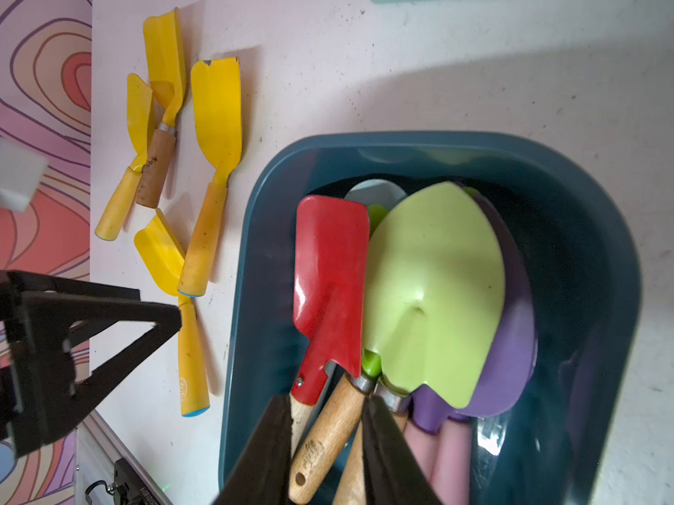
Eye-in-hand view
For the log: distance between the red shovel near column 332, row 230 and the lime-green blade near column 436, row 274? approximately 59 mm
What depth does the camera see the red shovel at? approximately 159 mm
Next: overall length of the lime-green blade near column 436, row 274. approximately 91 mm
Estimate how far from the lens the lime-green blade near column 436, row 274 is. approximately 131 mm
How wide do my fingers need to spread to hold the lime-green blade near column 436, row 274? approximately 64 mm
